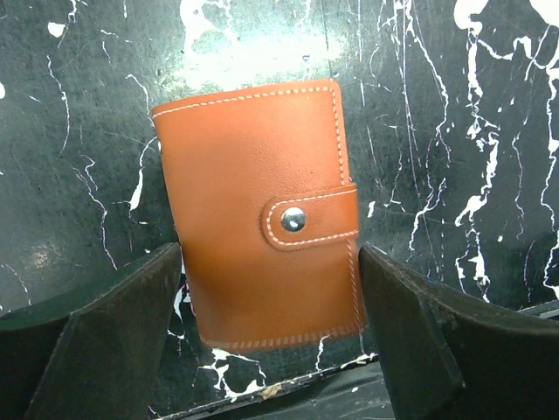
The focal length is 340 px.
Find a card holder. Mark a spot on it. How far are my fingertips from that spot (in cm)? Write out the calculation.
Where the fingertips would meet: pixel (268, 254), depth ≈ 14.9 cm
Card holder: pixel (263, 192), depth ≈ 13.5 cm
Ahead = object depth - fingertip depth = 13.5 - 14.9 = -1.4 cm
Right of the fingertips ≈ -0.2 cm
Down from the fingertips ≈ -2.6 cm
Distance = sqrt(ahead^2 + right^2 + down^2) = sqrt((-1.4)^2 + (-0.2)^2 + (-2.6)^2) = 3.0 cm
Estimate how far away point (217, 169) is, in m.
0.136
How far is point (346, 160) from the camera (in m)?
0.149
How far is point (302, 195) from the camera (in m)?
0.137
